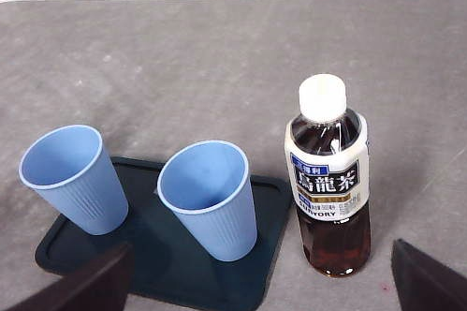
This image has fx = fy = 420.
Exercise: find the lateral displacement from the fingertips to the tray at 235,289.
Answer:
Left: 2.6 cm.
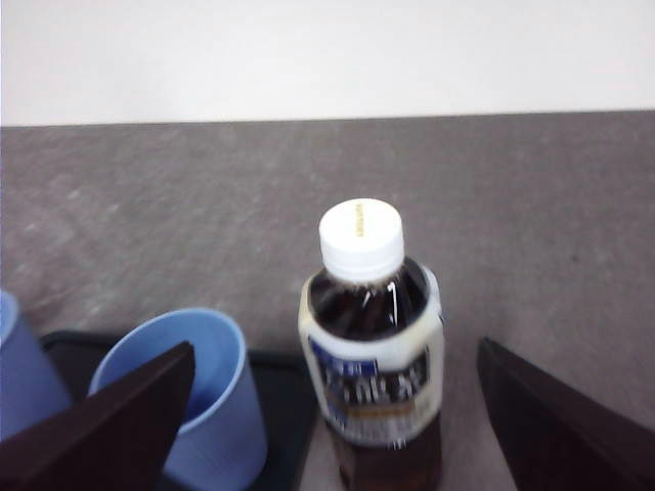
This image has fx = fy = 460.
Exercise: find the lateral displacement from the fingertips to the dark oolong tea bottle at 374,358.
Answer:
Right: 1.3 cm.
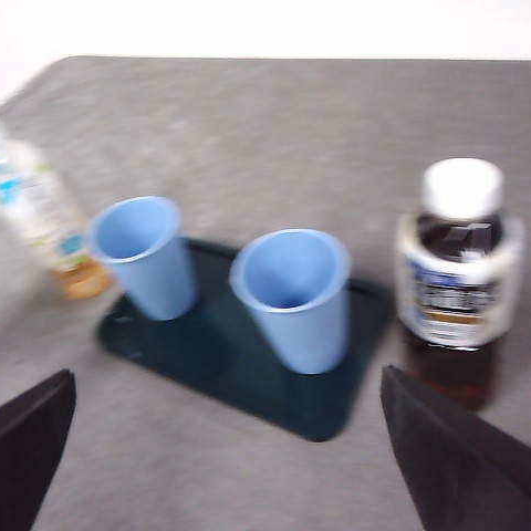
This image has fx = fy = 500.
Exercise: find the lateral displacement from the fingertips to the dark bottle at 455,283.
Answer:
Right: 12.2 cm.
